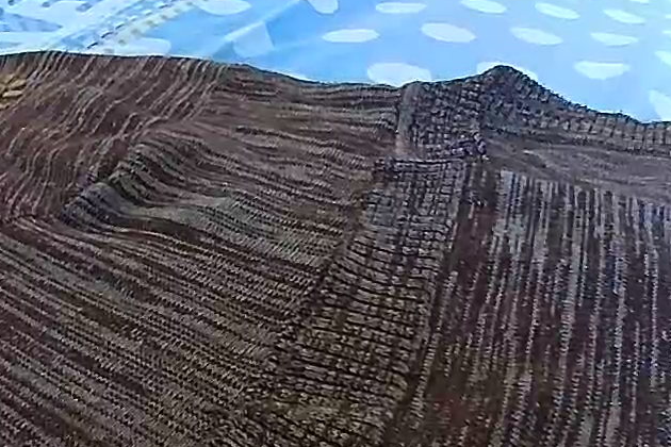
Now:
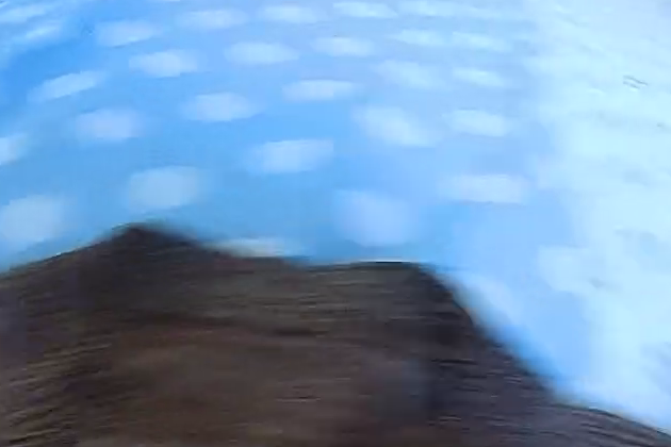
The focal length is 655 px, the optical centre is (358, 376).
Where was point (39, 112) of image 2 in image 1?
[381, 20]
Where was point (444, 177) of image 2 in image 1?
out of view
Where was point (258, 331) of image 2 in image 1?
[612, 149]
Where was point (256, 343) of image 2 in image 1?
[612, 154]
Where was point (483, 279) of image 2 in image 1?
out of view
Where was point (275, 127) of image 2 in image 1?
[586, 53]
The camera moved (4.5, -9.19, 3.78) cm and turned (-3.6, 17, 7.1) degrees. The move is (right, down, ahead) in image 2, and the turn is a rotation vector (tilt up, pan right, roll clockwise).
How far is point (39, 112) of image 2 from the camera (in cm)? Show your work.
Same point in image 1: (381, 20)
Lens distortion: too large to triangulate
Depth by eye ≈ 26.7 cm
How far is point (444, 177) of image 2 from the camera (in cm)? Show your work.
Same point in image 1: out of view, so can't triangulate
Depth by eye ≈ 27.5 cm
